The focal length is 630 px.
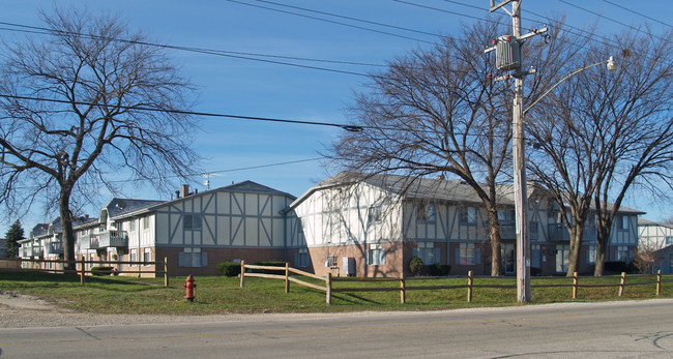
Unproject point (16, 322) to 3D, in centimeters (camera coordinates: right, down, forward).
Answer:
(-729, 325, 1434)

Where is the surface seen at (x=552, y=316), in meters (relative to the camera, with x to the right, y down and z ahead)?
(5.96, 3.77, 17.39)

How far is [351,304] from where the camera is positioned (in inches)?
890

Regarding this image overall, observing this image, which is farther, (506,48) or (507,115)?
(507,115)

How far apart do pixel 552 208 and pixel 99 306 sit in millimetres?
33188

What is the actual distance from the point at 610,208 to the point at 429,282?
28625mm

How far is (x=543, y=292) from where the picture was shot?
93.9ft

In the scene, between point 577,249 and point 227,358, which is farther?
point 577,249

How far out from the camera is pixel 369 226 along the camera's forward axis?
42.1m

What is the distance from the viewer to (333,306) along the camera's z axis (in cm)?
2052

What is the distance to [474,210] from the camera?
44.1 meters

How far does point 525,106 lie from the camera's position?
31.4 meters

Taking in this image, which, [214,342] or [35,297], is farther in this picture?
[35,297]

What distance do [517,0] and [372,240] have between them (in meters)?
22.6

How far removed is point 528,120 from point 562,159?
3817 millimetres

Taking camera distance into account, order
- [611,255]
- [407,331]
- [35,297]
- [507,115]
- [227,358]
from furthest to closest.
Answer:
[611,255]
[507,115]
[35,297]
[407,331]
[227,358]

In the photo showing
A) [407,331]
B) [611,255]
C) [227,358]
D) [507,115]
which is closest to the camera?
[227,358]

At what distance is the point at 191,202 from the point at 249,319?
32.0 metres

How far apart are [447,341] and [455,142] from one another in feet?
71.0

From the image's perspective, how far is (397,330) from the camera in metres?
13.6

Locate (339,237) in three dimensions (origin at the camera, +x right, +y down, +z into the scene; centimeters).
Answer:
(18, 411, 4466)

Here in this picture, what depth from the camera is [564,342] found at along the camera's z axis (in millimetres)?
11789

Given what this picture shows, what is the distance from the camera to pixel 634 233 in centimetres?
5509
